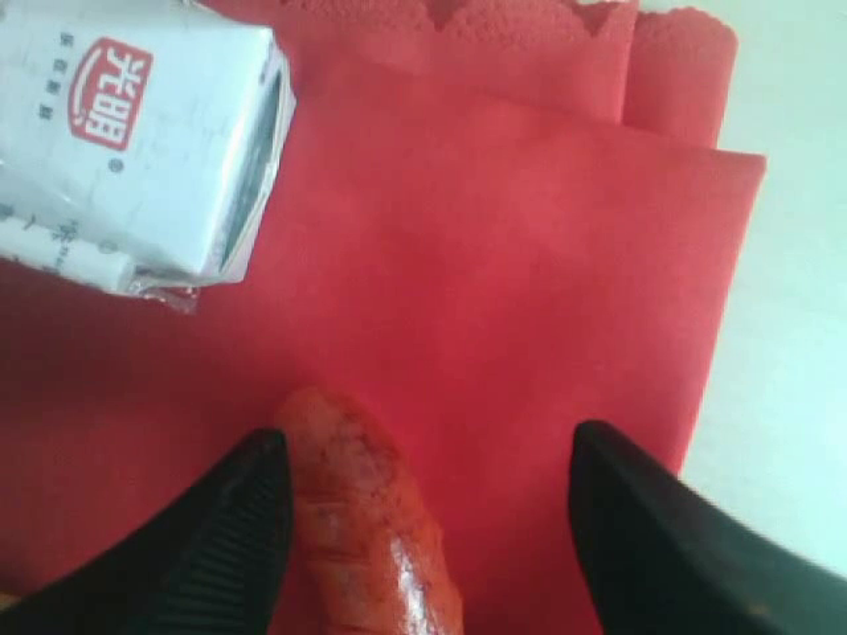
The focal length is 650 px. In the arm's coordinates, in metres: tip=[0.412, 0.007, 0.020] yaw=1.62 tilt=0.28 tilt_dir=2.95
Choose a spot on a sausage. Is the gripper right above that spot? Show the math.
Sausage: pixel (368, 536)
Going straight down, the gripper lands at: (417, 428)
Gap right in the picture ≈ -0.011 m
Gap up in the picture ≈ -0.016 m
Picture right, in the arm's axes = (cos(yaw), sin(yaw)) = (cos(1.62), sin(1.62)) = (-0.049, 0.999)
Picture up, in the arm's axes = (-sin(yaw), cos(yaw)) = (-0.999, -0.049)
Move = gap right × picture right + gap up × picture up = -0.011 × (-0.049, 0.999) + (-0.016) × (-0.999, -0.049) = (0.017, -0.010) m
New position = tip + move = (0.412, 0.007) + (0.017, -0.010) = (0.429, -0.003) m
Distance to move = √(0.017² + (-0.010)²) = 0.01972 m
Lined up (within 0.02 m)? 0.01972 < 0.02, so yes
